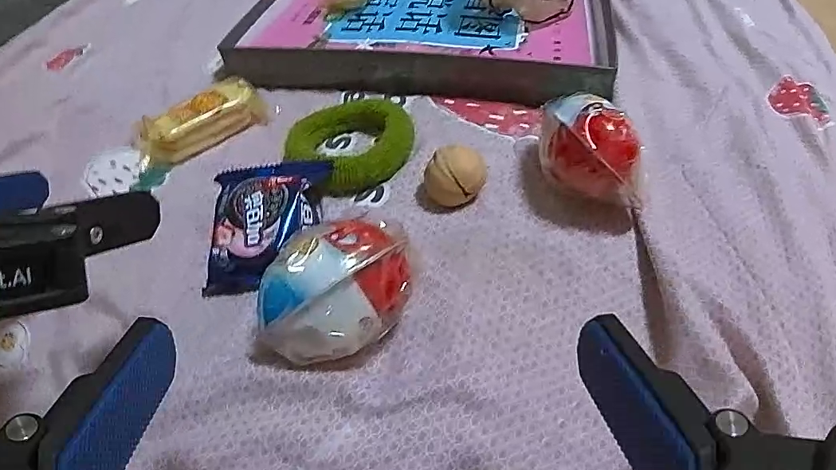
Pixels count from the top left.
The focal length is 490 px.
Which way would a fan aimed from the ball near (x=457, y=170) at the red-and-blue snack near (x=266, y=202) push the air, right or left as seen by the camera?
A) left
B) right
A
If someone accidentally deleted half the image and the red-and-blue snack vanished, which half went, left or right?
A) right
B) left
B
